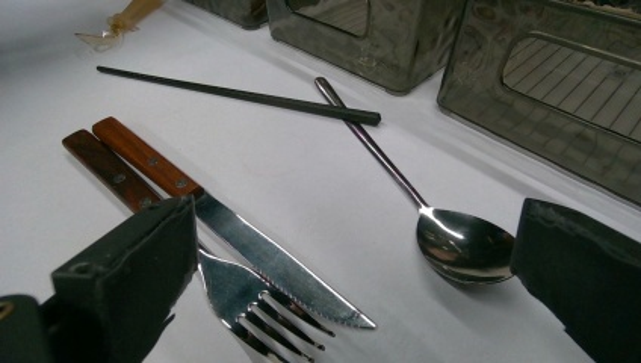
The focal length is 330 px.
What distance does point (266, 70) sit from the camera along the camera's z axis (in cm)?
26.3

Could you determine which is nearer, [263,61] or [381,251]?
[381,251]

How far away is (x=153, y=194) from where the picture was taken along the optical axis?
0.17m

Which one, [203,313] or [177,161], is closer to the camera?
[203,313]

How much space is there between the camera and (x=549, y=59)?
25.3cm

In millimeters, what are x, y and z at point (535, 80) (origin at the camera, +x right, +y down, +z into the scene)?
(155, -72, 234)

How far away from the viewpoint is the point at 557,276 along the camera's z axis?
70 millimetres

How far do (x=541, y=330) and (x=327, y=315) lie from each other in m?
0.08

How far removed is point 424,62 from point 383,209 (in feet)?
0.39

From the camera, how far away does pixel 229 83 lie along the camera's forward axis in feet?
0.83

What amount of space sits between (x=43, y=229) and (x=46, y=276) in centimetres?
3.1

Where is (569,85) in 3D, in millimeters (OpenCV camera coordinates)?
(175, -67, 229)

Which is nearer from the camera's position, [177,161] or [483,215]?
[483,215]

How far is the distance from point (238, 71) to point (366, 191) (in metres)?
0.16

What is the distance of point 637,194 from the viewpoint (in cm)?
15.8

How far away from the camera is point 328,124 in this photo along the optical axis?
0.21 metres

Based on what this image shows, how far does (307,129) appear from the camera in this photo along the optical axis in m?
0.21
